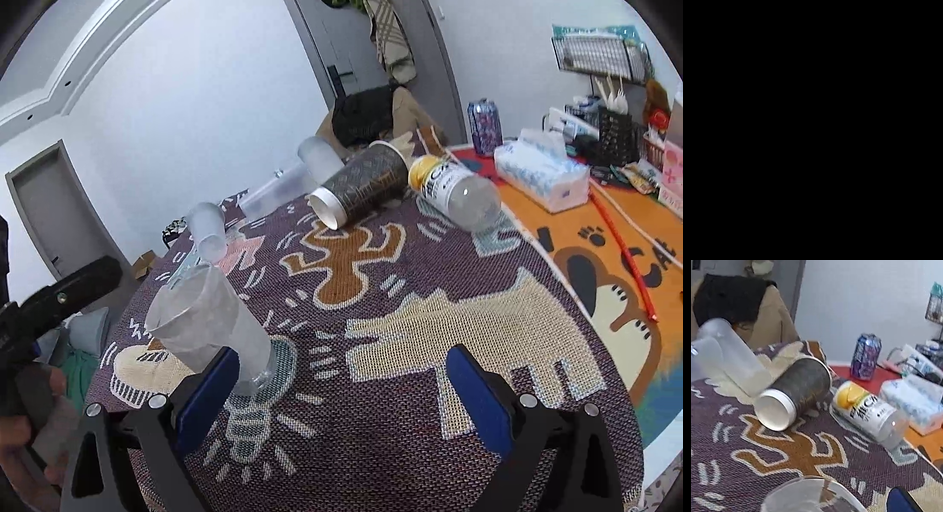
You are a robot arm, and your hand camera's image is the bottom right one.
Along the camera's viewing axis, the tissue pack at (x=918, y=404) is 471 mm out.
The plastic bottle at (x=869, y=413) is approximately 63 mm in width.
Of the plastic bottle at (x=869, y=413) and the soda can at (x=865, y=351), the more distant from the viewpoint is the soda can.
